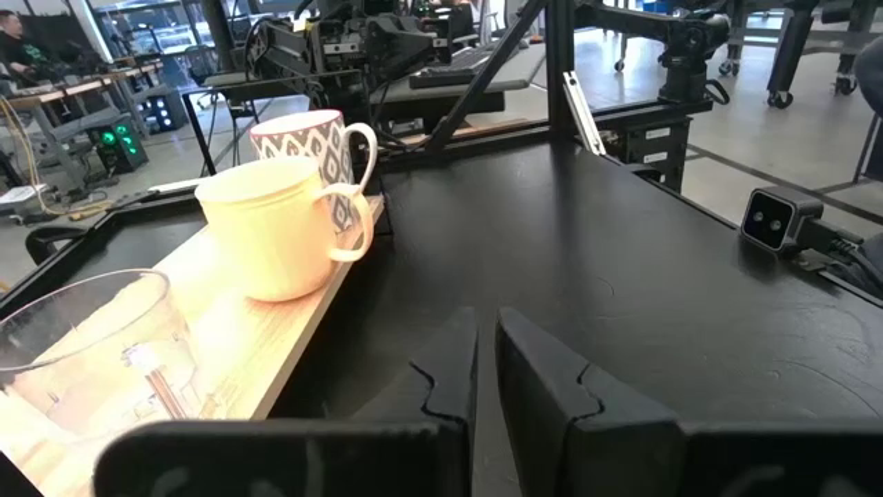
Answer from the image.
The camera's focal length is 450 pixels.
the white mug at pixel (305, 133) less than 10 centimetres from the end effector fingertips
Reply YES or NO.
NO
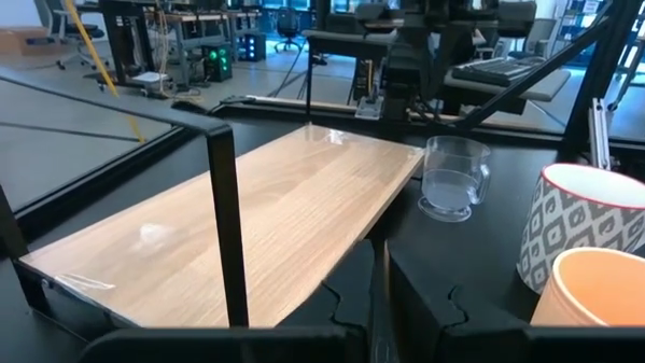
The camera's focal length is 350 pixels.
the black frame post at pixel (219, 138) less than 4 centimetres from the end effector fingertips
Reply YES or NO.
NO
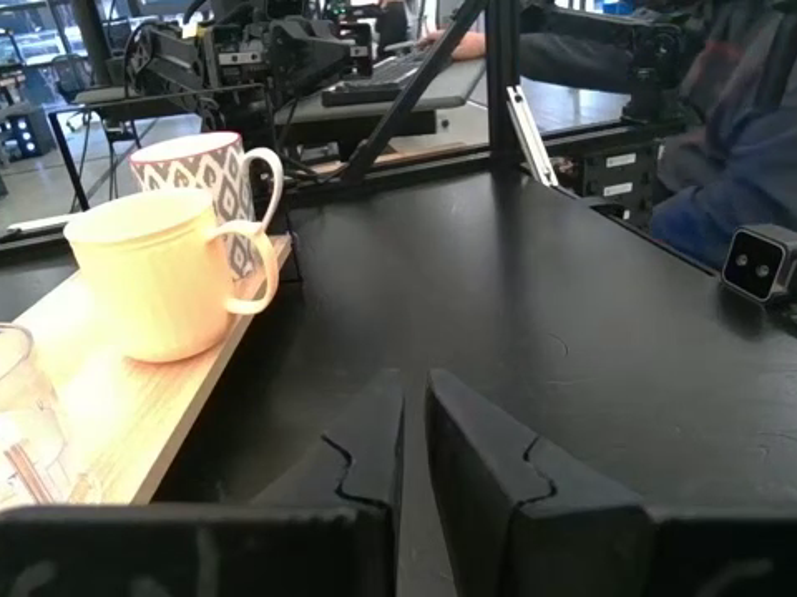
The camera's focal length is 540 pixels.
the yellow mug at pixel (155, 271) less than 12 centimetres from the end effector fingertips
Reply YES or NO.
NO
